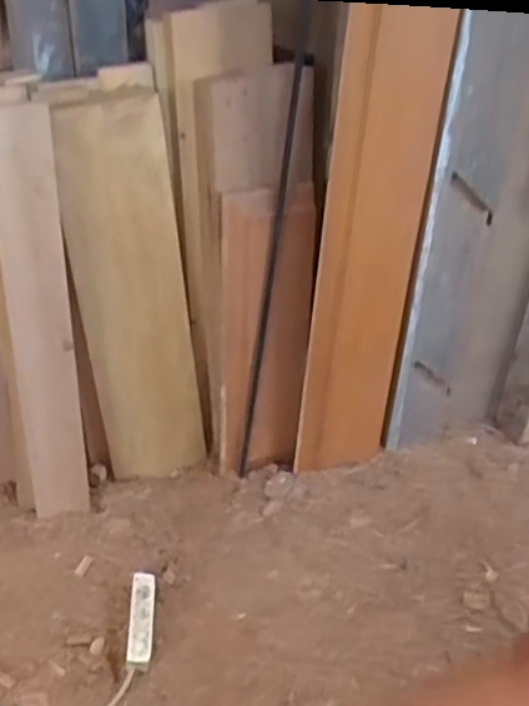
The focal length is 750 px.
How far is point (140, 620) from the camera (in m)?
1.255
